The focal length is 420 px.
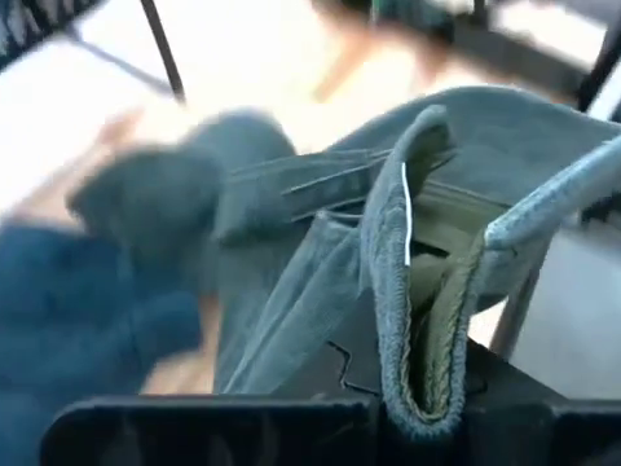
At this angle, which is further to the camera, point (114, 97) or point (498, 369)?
point (114, 97)

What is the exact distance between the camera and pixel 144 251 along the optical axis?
402 millimetres

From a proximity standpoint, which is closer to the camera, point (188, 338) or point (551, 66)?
point (188, 338)

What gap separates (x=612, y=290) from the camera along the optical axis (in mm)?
1295

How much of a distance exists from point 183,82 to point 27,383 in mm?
369

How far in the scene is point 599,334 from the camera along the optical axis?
1.224 meters

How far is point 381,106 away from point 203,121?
8.63 inches

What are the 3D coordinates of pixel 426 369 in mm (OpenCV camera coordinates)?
(19, 22, 66)

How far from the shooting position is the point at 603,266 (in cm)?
133.7

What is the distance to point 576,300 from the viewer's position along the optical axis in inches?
50.06

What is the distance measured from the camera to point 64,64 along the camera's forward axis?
0.537 metres

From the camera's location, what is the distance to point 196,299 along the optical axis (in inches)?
14.60

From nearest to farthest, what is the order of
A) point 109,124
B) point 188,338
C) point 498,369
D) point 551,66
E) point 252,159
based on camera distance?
point 498,369 < point 188,338 < point 252,159 < point 109,124 < point 551,66

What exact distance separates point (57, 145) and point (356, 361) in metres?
0.515

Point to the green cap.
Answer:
[446, 194]

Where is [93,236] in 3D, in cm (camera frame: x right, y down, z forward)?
(-20.0, 0.3, 40.6)

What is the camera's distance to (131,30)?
57.0cm

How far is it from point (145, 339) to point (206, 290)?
63 millimetres
